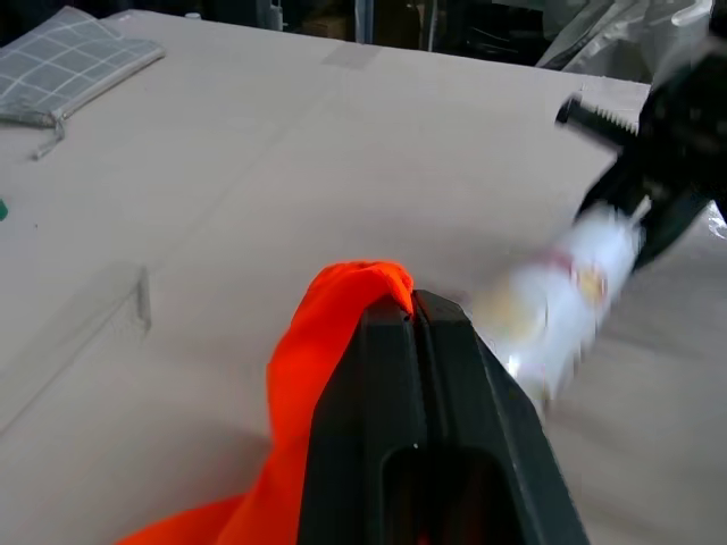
Prompt: How much distance separates the camera from the surface at 361,294? Measure in metres. Leave out the unit.
Response: 0.096

Prompt: What's the z-distance of the surface at 41,433 from the camera? Measure in metres. Leave out the unit.
Response: 0.202

Prompt: Could you estimate how far the surface at 212,174 is from the camera? Measure in metres. Leave out the unit.
Response: 0.368

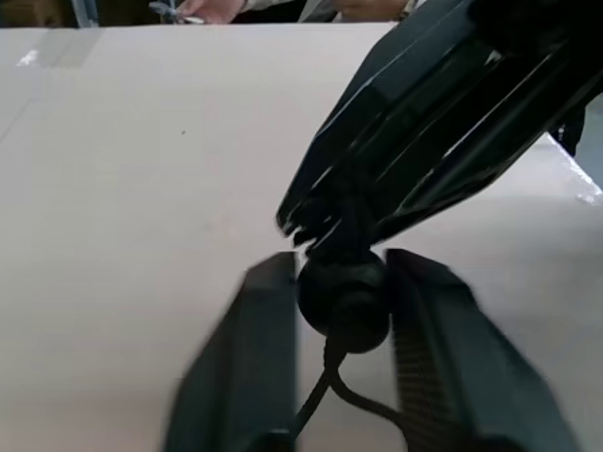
Prompt: How much distance separates the camera from the surface at 96,55? Measure in metres. Leave out the unit.
Response: 0.479

Prompt: What's the z-distance of the surface at 535,128 from the camera? Measure in metres. Leave out the unit.
Response: 0.100

Prompt: Could you estimate how far the surface at 20,105 is from the camera? Measure in metres. Leave out the unit.
Response: 0.400

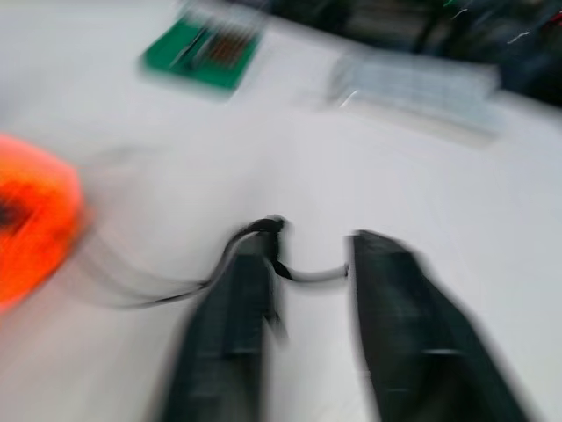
Prompt: How much distance separates the camera from the surface at 428,122? Measure in metres. Leave out the unit.
Response: 0.435

Prompt: What's the z-distance of the surface at 105,244 from the camera? Measure in metres. Leave out the unit.
Response: 0.224

Prompt: Could you estimate how far the surface at 188,66 is from the camera? Measure in metres. Leave out the unit.
Response: 0.385

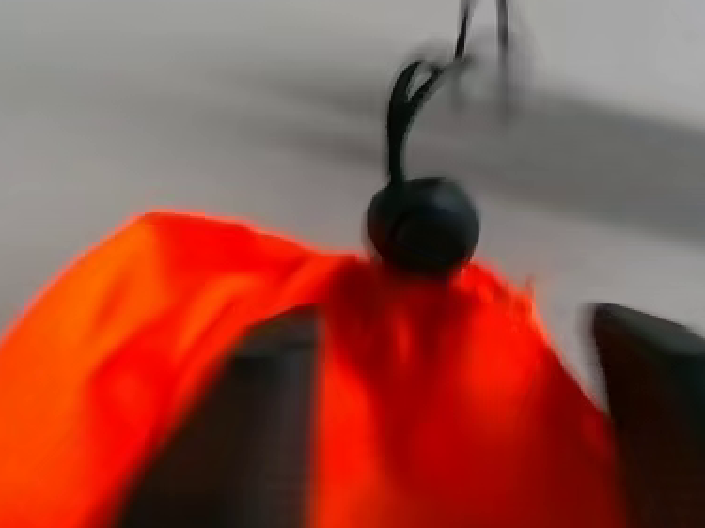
Prompt: How much distance separates the camera from the surface at 689,271? Measure in metres. Leave out the unit.
Response: 0.190

Prompt: What's the z-distance of the surface at 405,335 from the camera? Measure in metres. Leave out the unit.
Response: 0.121

Prompt: Could you estimate how far the surface at 702,139 is from the camera? Measure in metres. Leave out the unit.
Response: 0.244

